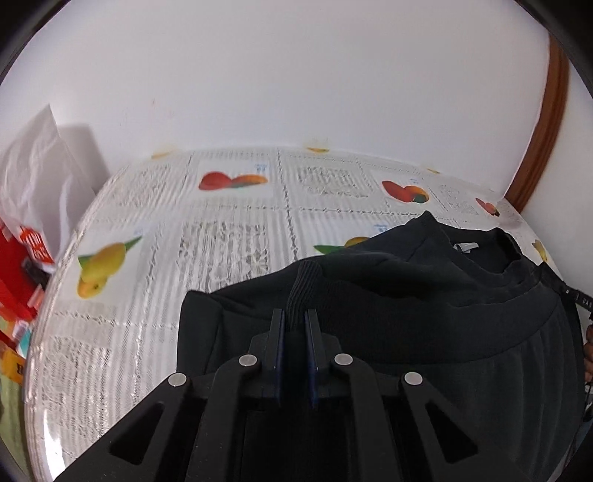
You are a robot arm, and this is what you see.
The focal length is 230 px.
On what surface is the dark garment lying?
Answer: A table with a fruit-patterned cover
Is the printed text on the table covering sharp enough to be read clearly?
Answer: No, the printed text is too indistinct to be read clearly.
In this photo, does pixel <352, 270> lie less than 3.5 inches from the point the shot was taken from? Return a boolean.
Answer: false
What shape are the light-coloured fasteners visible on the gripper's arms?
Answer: The fasteners are round.
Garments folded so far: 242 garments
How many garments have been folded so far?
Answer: A total of 242 garments have been folded so far.
